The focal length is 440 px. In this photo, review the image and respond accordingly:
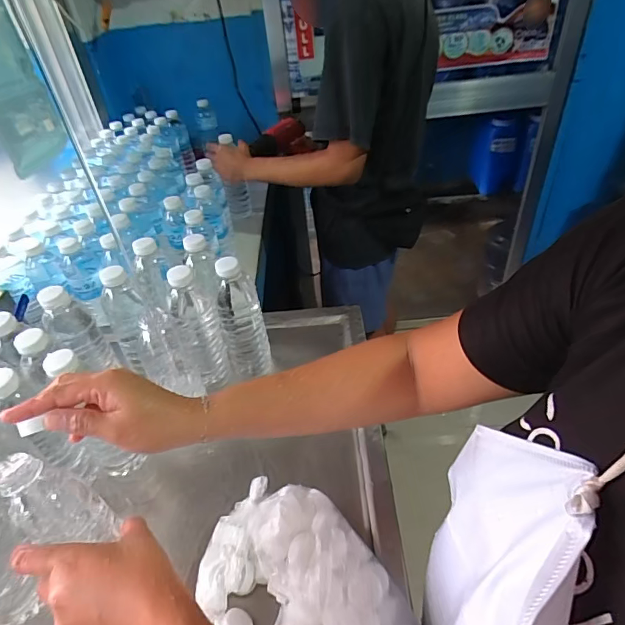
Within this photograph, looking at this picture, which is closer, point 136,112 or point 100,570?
point 100,570

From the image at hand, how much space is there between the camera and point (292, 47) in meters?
1.954

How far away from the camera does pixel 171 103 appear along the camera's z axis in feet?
4.379

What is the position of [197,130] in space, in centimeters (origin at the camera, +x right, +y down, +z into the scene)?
(-34.2, -54.2, 130.4)

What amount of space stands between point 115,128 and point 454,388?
115.8 cm

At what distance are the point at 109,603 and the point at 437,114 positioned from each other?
56.14 inches

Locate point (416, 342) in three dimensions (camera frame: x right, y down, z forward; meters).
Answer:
(0.100, 0.028, 0.422)

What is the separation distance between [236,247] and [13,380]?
0.635 m

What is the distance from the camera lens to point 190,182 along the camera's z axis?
878 millimetres

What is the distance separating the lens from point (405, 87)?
85.4 centimetres

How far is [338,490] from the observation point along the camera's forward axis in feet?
1.863

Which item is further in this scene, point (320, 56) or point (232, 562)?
point (320, 56)

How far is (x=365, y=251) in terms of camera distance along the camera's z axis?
3.531 ft

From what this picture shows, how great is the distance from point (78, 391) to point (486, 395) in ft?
1.121

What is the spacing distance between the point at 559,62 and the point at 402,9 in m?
0.826

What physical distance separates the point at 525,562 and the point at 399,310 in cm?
184.6

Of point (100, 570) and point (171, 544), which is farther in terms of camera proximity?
point (171, 544)

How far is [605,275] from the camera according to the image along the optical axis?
25.3 centimetres

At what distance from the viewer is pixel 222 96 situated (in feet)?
4.243

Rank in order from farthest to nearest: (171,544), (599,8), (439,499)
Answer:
(599,8) > (439,499) > (171,544)

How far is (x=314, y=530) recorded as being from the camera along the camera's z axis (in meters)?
0.440

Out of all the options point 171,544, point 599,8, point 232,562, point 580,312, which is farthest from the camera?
point 599,8

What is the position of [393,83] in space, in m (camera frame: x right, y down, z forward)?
(0.155, -0.436, 0.832)
